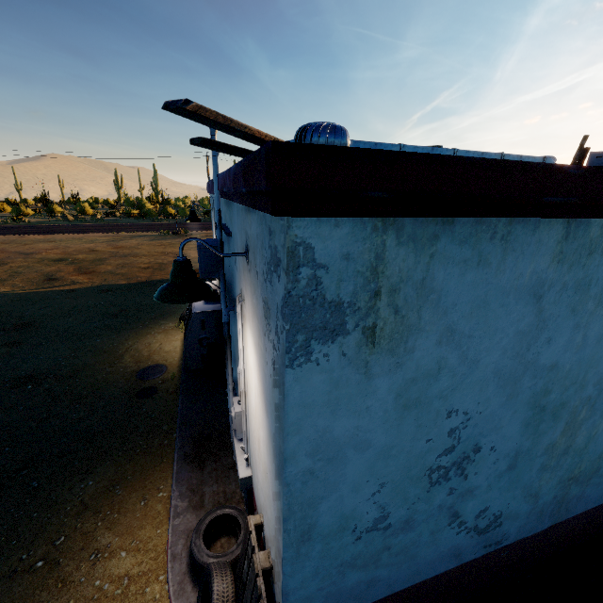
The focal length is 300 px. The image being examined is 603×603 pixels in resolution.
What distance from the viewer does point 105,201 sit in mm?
64938

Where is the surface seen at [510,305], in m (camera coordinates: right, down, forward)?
(1.29, 0.03, 1.86)

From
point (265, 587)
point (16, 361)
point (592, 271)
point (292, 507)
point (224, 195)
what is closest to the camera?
point (292, 507)

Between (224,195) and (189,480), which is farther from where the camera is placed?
(189,480)

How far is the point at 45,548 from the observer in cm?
373

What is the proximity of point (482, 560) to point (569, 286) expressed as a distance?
9.25 feet

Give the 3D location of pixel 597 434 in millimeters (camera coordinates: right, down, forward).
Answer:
(2780, 1251, 2828)

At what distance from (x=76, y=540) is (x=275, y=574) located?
10.2ft

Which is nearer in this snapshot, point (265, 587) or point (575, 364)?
point (575, 364)

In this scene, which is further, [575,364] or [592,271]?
[575,364]

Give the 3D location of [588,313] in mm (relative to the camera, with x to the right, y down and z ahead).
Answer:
(2033, 83, 2137)

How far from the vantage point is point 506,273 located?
1.76 m

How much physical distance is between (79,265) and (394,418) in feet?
69.5

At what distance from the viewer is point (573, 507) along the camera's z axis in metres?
3.23

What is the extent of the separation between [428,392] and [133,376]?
729 cm

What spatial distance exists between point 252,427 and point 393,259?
7.72 ft

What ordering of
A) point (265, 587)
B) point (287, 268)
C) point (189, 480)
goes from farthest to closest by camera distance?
point (189, 480) → point (265, 587) → point (287, 268)

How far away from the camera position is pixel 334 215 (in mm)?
1256

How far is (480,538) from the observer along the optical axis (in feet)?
9.16

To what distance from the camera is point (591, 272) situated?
2.00 m

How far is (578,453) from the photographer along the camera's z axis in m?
2.84

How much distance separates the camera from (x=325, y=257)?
137cm

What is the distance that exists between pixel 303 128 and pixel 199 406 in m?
5.27
